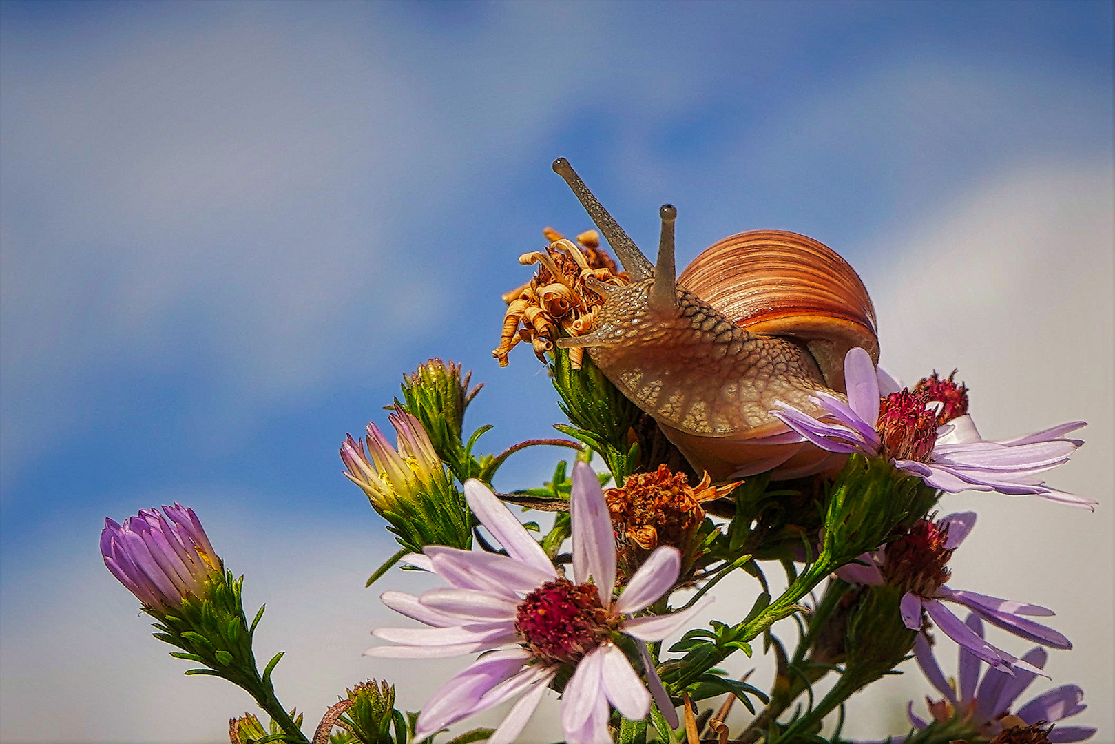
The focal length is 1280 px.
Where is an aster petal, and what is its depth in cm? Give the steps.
Position in the image: (592, 533)
Opposite edges: (581, 462), (605, 606)
Size in the image = √((605 - 581)² + (606 - 462)²) = 146 px
True size ≈ 1.4 cm
Distance from the camera = focal length × true size / size in the image = 1280 × 1.4 / 146 = 12.3 cm
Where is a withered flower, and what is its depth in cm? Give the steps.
Position in the image: (558, 295)
Opposite edges: (504, 366), (599, 235)
Size in the image = √((599 - 504)² + (366 - 235)²) = 162 px
True size ≈ 2.1 cm
Distance from the camera = focal length × true size / size in the image = 1280 × 2.1 / 162 = 16.6 cm
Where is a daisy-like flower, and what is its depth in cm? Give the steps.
Position in the image: (932, 435)
Opposite edges: (778, 404), (1097, 502)
Size in the image = √((1097 - 778)² + (502 - 404)²) = 334 px
True size ≈ 3.7 cm
Distance from the camera = focal length × true size / size in the image = 1280 × 3.7 / 334 = 14.2 cm
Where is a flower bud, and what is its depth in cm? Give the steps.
Position in the image: (408, 486)
Opposite edges: (368, 424), (457, 547)
Size in the image = √((457 - 368)² + (547 - 424)²) = 152 px
True size ≈ 1.8 cm
Distance from the camera = focal length × true size / size in the image = 1280 × 1.8 / 152 = 15.2 cm
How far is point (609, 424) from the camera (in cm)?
15.7
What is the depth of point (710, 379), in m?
0.16
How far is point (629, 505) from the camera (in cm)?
13.5
